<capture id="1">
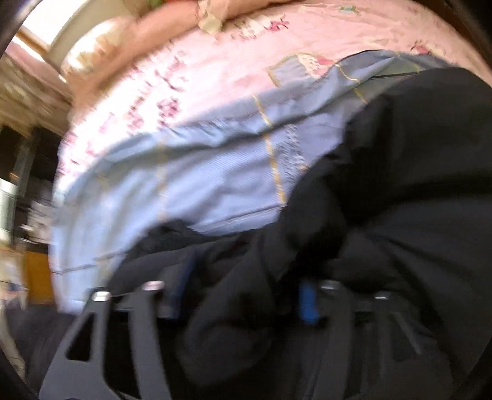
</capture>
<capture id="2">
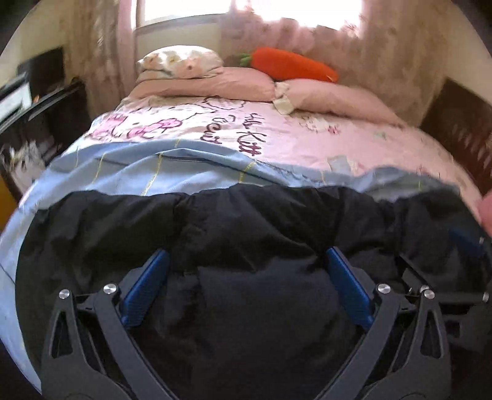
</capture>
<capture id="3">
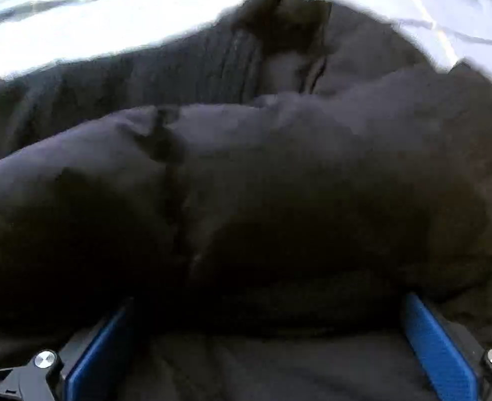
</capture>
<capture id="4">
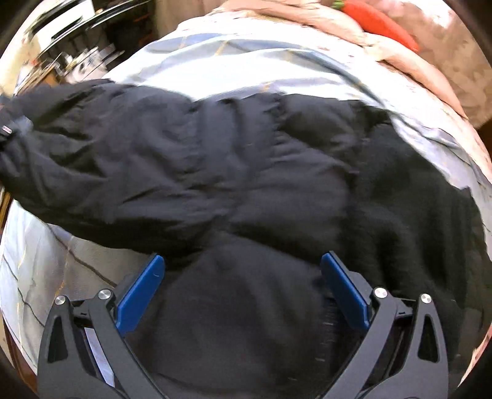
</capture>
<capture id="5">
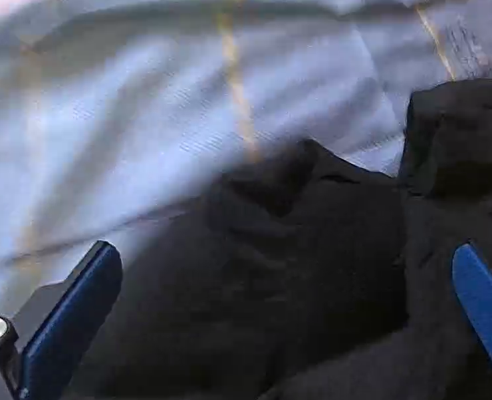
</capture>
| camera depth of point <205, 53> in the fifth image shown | 27.0 cm |
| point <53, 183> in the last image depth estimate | 25.0 cm |
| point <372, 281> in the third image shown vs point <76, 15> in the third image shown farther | point <76, 15> in the third image shown |
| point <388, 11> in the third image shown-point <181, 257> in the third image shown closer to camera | point <181, 257> in the third image shown |
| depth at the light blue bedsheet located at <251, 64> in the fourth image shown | 29.2 cm |
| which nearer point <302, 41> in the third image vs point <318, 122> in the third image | point <318, 122> in the third image |
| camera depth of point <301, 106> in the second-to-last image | 18.6 cm |
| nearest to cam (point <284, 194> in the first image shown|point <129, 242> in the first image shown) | point <284, 194> in the first image shown |
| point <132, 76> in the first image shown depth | 41.6 cm |
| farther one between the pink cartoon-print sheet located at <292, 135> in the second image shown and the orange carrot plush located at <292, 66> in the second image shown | the orange carrot plush |
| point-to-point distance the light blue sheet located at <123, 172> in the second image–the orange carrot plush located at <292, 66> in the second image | 87.7 cm |
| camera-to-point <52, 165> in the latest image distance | 25.3 cm |
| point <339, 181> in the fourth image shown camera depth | 15.4 cm |
